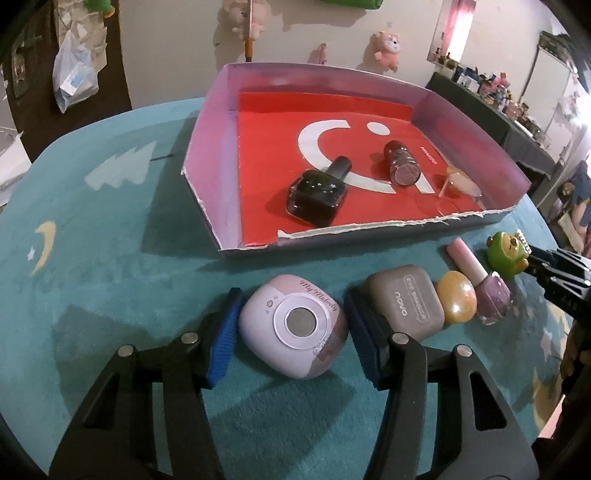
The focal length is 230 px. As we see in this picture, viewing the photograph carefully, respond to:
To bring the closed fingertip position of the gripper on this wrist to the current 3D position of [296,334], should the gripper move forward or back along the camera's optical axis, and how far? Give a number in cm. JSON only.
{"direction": "back", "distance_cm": 3.9}

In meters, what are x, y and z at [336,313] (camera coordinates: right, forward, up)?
(0.020, 0.099, -0.036)

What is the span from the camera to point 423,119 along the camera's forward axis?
29.7 centimetres

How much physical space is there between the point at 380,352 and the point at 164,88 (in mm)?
1389

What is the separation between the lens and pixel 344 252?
14.8cm

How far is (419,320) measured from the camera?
0.106 meters

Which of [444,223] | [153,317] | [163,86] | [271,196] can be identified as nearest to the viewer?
[153,317]

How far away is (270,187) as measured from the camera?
17.7 centimetres

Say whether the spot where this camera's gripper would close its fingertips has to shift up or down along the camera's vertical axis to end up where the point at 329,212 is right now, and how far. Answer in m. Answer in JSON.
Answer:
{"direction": "up", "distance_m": 0.049}

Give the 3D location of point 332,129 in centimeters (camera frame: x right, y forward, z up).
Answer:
(4.7, 24.7, 12.6)

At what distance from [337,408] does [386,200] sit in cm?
16.1

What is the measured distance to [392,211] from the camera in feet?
0.575

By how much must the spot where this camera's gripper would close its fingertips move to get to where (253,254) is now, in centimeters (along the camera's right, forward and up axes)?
(-2.3, 0.4, 2.3)

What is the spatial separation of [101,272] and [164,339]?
2.88 inches

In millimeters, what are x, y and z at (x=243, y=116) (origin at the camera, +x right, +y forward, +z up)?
(-61, 244, 144)

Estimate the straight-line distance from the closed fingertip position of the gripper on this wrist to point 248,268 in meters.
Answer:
0.032

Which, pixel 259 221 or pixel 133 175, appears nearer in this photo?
pixel 259 221

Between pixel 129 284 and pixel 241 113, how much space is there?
8.92 inches

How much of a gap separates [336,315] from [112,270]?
14.8 cm

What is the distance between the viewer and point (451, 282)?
0.403ft

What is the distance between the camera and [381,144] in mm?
241

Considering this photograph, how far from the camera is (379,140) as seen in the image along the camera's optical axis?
24.7cm

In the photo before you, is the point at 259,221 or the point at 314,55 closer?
the point at 259,221

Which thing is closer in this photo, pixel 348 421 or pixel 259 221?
pixel 348 421

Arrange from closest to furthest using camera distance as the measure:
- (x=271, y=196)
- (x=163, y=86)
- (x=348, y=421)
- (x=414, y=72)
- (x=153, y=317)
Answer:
1. (x=348, y=421)
2. (x=153, y=317)
3. (x=271, y=196)
4. (x=163, y=86)
5. (x=414, y=72)

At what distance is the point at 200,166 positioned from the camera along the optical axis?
0.101 meters
